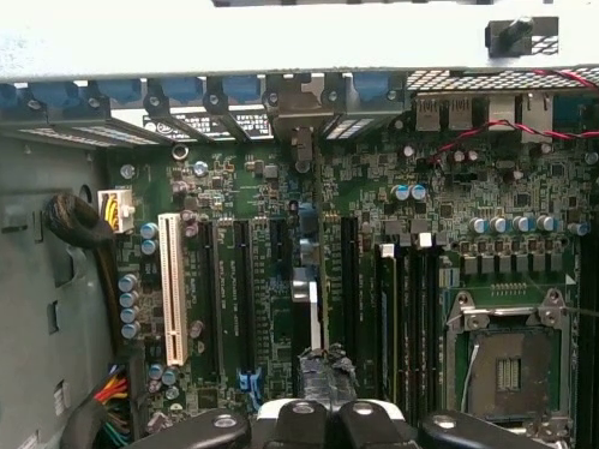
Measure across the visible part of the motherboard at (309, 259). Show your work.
True size ≈ 27.6 cm
Edge pixels: (118, 250), (581, 273)
Size in the image = √((581 - 118)² + (273 - 250)²) = 464 px
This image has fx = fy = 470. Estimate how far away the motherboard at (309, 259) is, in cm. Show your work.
Depth = focal length · true size / size in the image = 470 · 27.6 / 464 = 28.0 cm
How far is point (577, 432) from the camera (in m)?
0.290
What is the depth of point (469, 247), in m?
0.280
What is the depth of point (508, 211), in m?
0.279
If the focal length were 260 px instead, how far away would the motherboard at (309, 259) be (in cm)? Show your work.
Depth = focal length · true size / size in the image = 260 · 27.6 / 464 = 15.5 cm
